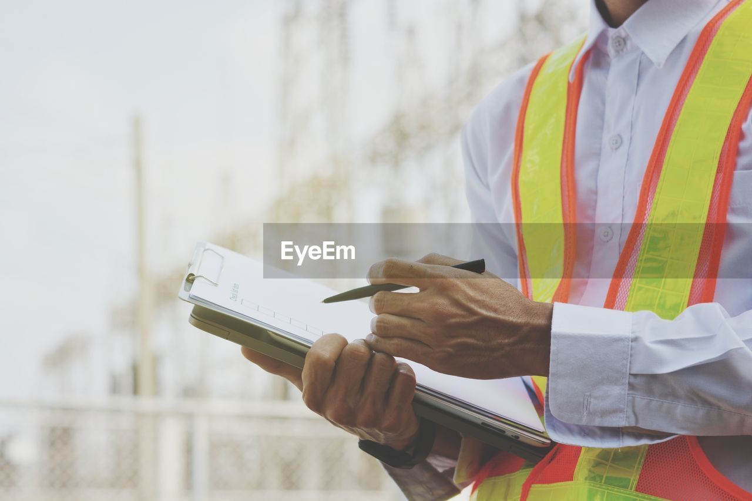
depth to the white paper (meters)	0.933
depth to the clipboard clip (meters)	0.865
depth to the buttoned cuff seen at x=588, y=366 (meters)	0.790
